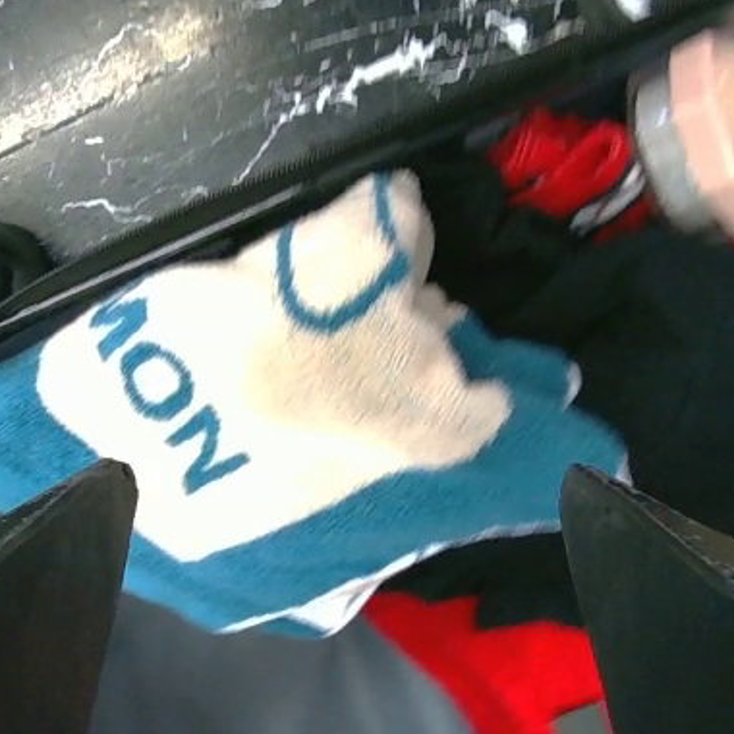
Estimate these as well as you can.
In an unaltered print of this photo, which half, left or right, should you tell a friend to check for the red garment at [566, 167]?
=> Right.
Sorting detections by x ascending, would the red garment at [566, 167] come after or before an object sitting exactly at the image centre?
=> After.
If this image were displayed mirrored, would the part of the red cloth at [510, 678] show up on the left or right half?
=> Left.
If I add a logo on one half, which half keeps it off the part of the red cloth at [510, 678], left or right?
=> Left.
